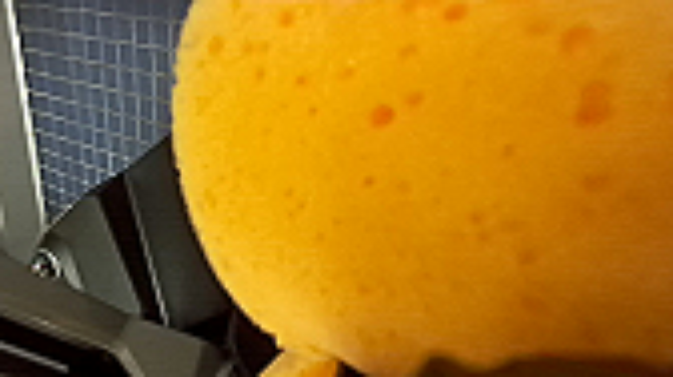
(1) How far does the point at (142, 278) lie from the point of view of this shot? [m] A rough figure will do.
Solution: ~0.48 meters.
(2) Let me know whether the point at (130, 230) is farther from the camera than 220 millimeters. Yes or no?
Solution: Yes.
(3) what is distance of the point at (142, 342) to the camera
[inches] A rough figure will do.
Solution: ~12 inches.
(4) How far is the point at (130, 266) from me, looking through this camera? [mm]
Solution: ~476 millimeters.
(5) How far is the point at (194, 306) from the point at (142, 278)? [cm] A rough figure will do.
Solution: ~10 centimeters.
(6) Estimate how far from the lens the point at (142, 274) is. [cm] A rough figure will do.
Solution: ~48 centimeters.
